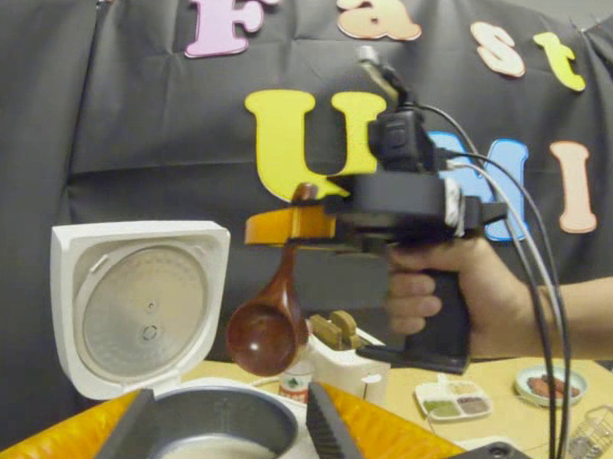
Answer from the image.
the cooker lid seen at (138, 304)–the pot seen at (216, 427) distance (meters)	0.30
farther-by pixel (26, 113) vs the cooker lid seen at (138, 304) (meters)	0.22
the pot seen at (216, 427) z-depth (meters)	0.47
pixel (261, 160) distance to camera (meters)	0.82
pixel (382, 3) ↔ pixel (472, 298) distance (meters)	1.07
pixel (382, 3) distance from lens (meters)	0.84
